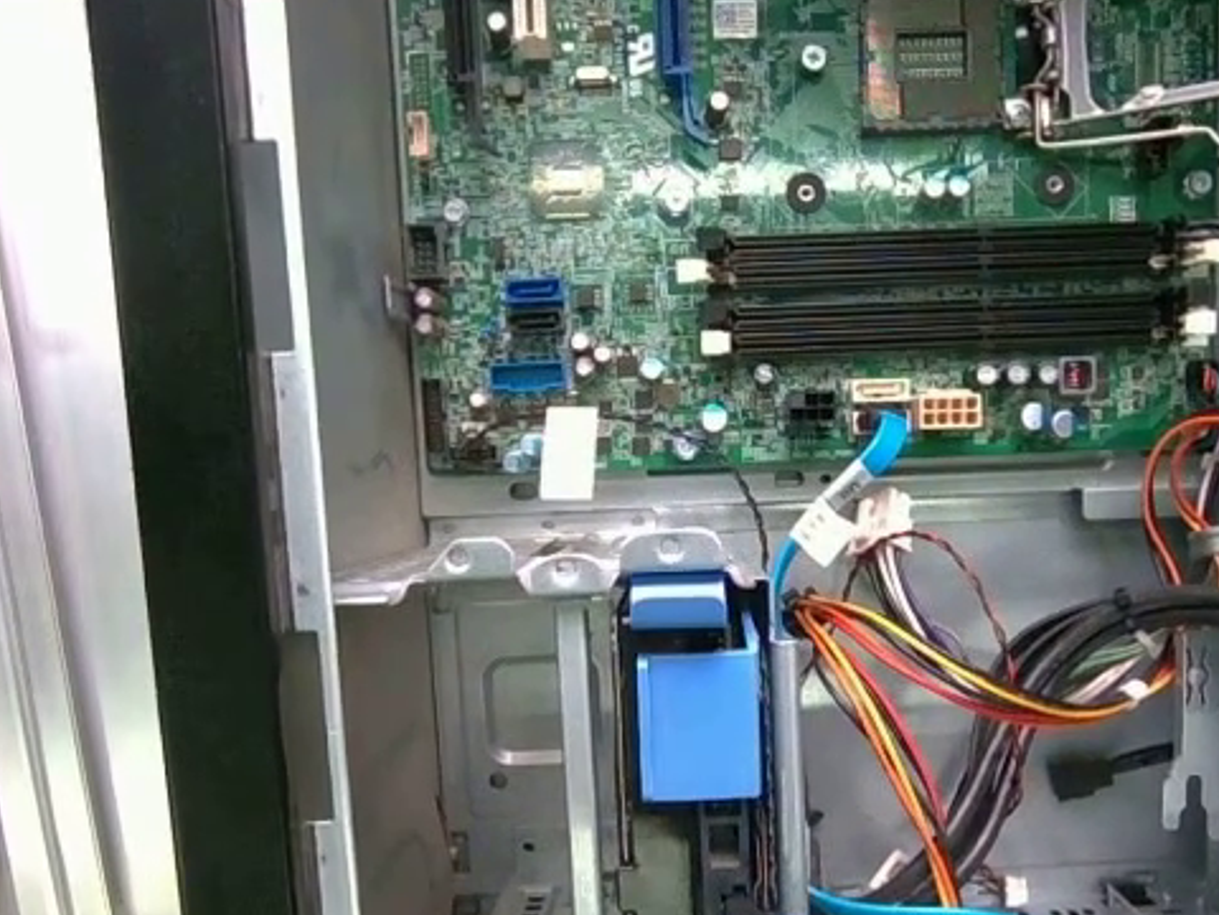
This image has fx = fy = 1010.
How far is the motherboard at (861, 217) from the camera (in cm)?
30.3
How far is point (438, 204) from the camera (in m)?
0.298
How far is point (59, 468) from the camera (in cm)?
32.9
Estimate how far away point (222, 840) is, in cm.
15.9
